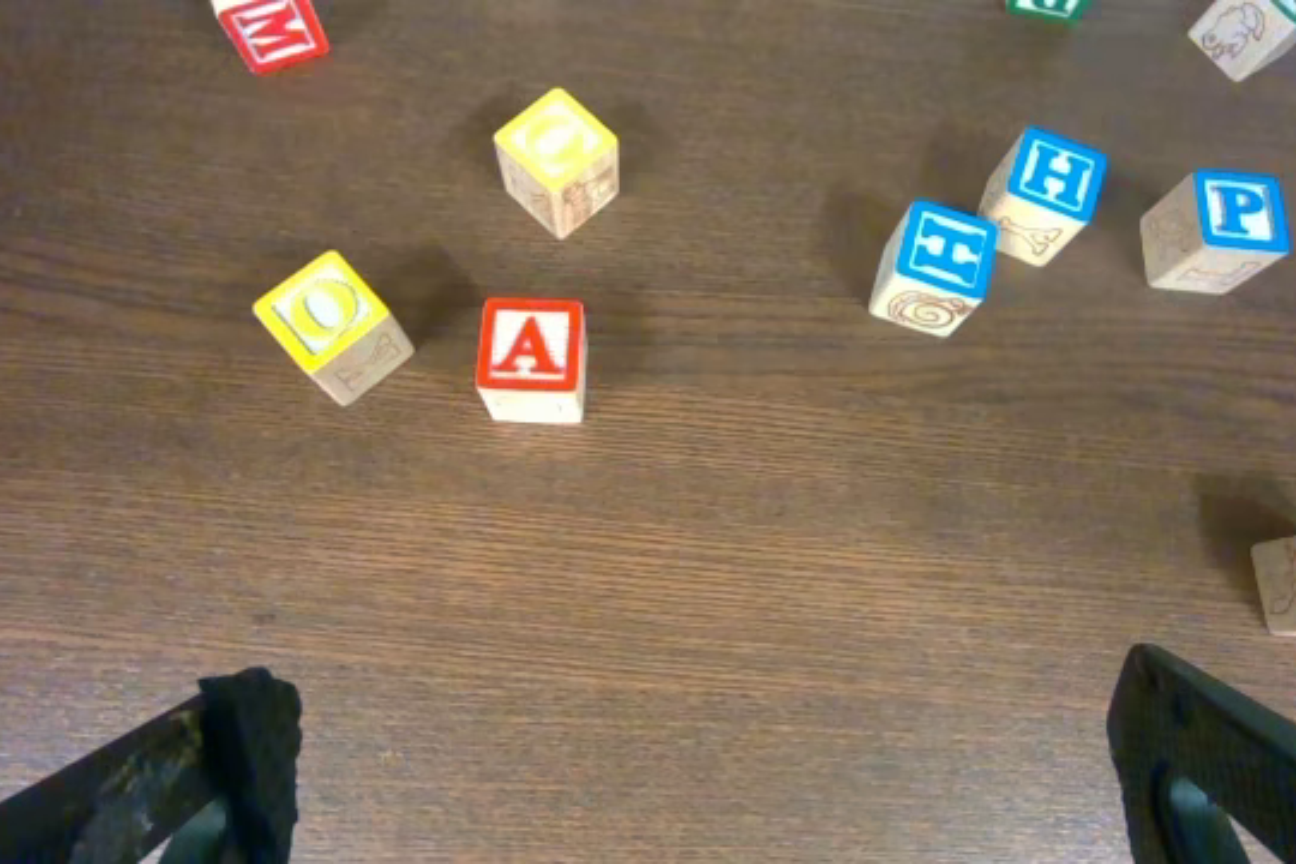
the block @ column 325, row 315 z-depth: 9.2 inches
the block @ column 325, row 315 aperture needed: 1.6 inches
